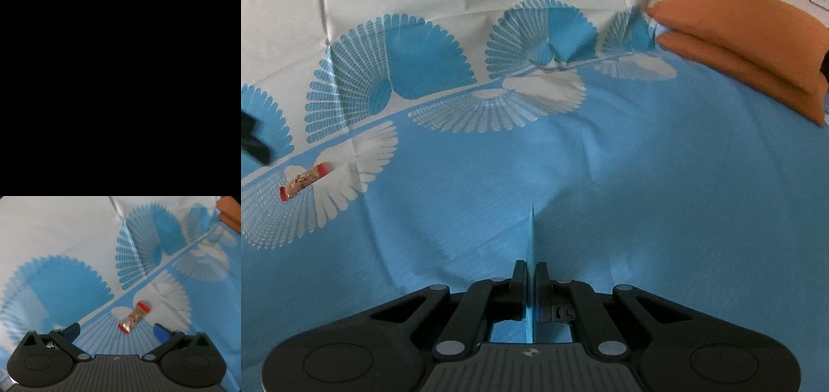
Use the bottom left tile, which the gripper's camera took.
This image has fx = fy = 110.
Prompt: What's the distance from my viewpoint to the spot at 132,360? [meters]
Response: 0.057

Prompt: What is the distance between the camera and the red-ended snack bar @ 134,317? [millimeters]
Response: 217

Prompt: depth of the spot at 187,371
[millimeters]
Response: 41

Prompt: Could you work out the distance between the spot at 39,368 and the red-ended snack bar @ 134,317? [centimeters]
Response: 19.2

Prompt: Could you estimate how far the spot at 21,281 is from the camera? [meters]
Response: 0.142

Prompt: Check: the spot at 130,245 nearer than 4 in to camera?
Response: no

